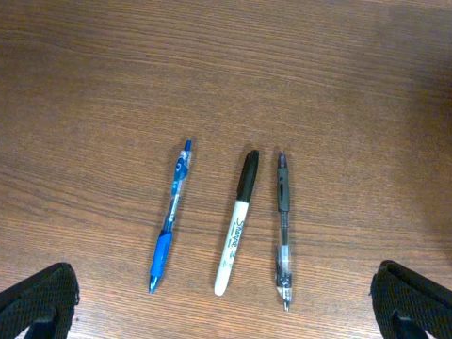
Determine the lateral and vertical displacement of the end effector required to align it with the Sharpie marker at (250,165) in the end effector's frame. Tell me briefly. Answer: Move 0.8in right and 2.0in down.
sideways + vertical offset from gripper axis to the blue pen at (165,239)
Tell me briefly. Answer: Go 2.3in left and 4.2in down.
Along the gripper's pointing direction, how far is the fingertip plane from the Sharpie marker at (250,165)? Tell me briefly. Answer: Roughly 7.5in ahead of the tips.
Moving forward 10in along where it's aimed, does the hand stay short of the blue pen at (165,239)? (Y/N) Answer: N.
